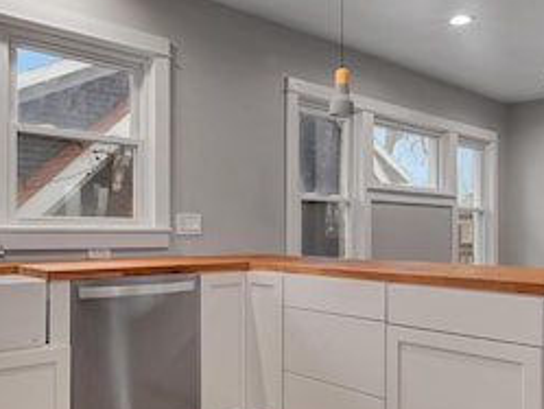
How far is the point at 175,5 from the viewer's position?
3.33 meters

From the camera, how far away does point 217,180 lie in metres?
3.45

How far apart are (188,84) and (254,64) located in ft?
1.74

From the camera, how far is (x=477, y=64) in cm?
473

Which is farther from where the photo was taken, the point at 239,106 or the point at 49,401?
the point at 239,106

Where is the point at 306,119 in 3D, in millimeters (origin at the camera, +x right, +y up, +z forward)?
(263, 606, 4132)

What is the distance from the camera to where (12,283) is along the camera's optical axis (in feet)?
6.87

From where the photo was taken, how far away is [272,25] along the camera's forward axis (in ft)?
12.5

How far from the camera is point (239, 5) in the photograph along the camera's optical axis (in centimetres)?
356

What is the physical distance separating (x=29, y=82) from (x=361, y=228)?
8.21 ft

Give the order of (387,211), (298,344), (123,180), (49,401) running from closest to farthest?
1. (49,401)
2. (298,344)
3. (123,180)
4. (387,211)

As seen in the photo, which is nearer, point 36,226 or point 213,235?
point 36,226

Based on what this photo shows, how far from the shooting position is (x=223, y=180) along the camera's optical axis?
3480 mm

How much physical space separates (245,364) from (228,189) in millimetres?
1158

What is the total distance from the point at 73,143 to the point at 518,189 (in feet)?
15.3

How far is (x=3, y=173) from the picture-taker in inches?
107

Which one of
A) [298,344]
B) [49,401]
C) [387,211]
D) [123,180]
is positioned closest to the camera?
[49,401]

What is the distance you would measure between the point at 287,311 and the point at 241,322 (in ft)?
0.95

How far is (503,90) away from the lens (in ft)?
18.1

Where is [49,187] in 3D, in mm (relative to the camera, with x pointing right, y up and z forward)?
(-1139, 78, 2936)

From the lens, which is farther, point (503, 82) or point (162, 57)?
point (503, 82)

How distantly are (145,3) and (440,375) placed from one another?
2.49 meters

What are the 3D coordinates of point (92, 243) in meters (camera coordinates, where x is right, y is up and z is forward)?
(-0.92, -0.21, 2.93)
